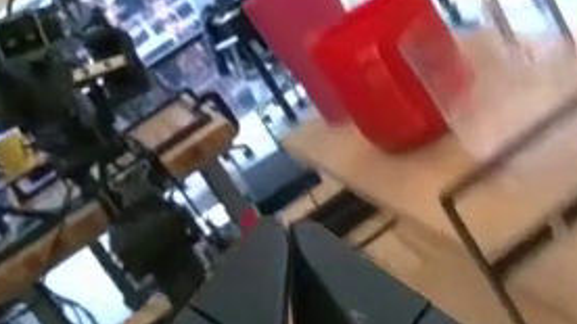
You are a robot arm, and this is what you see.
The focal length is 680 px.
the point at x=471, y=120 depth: 428 mm
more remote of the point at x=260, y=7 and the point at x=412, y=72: The point at x=260, y=7
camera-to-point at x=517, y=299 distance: 514 mm
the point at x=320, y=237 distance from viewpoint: 99 mm
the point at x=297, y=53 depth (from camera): 583 mm
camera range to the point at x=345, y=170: 488 mm
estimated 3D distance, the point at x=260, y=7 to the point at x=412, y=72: 202 mm
